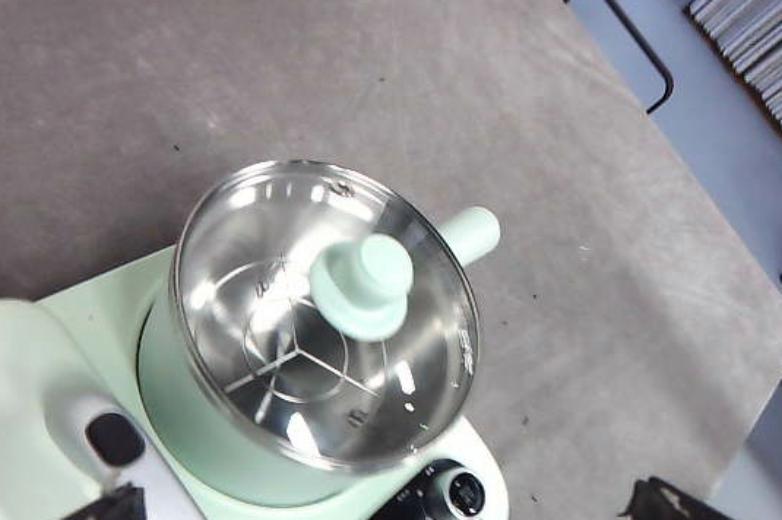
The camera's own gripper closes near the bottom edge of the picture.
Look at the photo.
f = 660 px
the lid knob located at (x=358, y=279) forward distance from tips along the gripper's axis (centimeters): 16.7
the lid knob located at (x=358, y=279) lateral side relative to the gripper: left
